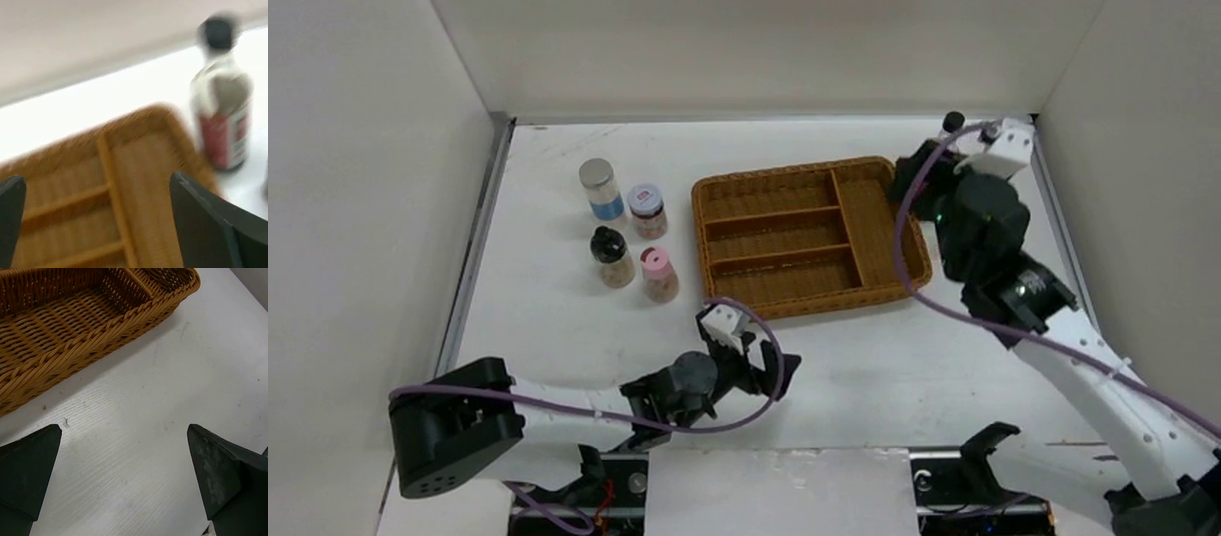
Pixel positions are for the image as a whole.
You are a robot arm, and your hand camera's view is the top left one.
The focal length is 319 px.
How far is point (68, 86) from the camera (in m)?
0.665
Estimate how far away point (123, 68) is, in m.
0.642
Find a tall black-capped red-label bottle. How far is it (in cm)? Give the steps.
Pixel: (220, 97)
Edge pixels: (190, 92), (252, 92)
Span in pixels = 252 - 190 = 62 px
True span ≈ 6.3 cm
Distance from the camera = focal length * true span / span in pixels = 319 * 6.3 / 62 = 32.4 cm
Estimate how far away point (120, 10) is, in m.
0.566
